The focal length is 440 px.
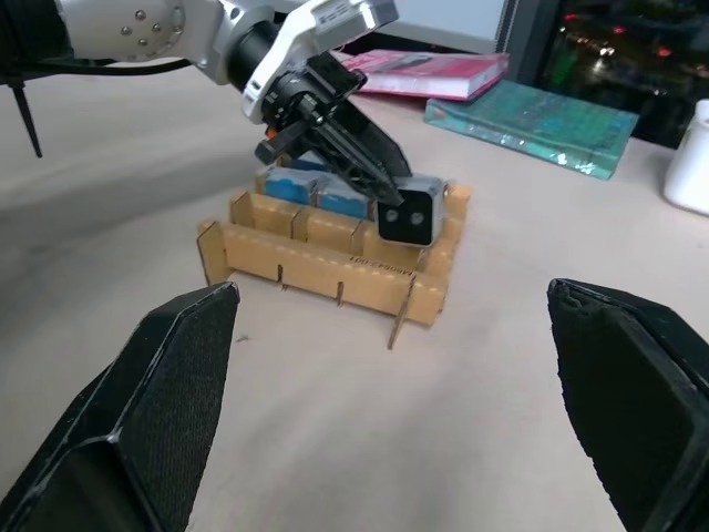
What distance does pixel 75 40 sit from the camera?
227 millimetres

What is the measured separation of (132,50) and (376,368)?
239 mm

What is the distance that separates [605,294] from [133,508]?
0.086 meters

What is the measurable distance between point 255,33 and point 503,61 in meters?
0.511

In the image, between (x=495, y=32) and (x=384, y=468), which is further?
(x=495, y=32)

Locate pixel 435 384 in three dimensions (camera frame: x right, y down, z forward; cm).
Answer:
(5.4, 7.3, 27.1)

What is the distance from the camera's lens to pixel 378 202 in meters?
0.285

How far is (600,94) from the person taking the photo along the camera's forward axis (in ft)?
2.836

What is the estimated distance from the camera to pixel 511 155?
1.816 feet

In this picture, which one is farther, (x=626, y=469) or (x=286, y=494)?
(x=286, y=494)

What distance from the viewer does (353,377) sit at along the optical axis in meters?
0.271

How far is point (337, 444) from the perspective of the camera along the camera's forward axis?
23.7 centimetres

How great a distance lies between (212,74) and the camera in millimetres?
287

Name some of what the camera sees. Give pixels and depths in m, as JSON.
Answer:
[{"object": "tray", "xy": [332, 267], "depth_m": 0.301}]

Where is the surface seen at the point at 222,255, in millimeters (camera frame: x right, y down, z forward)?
(-91, -8, 315)

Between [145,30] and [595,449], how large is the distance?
287 millimetres

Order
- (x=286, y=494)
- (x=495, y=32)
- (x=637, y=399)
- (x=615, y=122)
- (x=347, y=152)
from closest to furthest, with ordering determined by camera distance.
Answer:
(x=637, y=399) → (x=286, y=494) → (x=347, y=152) → (x=615, y=122) → (x=495, y=32)

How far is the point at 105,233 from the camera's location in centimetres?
35.3
